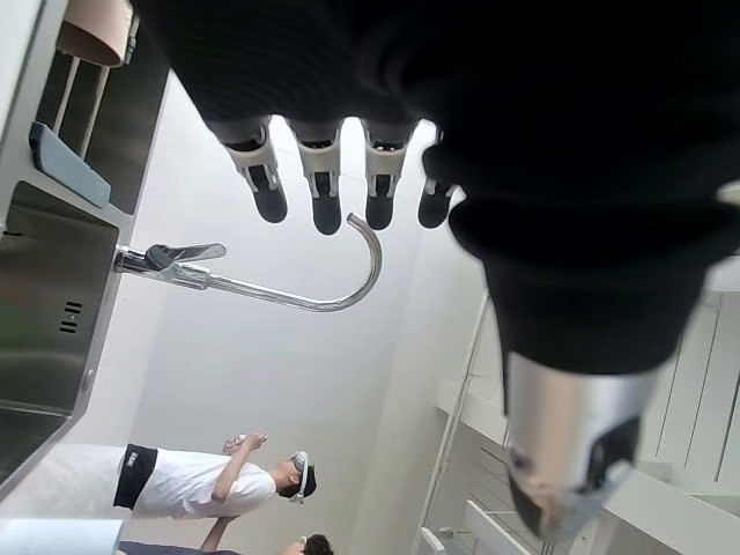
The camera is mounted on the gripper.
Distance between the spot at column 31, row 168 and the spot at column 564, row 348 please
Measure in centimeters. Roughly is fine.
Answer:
Around 32 cm.
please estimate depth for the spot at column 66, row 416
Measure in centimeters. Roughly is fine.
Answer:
About 47 cm from the camera.
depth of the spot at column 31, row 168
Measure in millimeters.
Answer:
Around 233 mm.
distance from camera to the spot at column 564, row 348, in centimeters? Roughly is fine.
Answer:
About 5 cm.
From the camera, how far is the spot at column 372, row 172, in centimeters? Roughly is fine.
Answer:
Approximately 14 cm.
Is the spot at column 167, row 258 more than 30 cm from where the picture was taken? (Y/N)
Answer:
Y
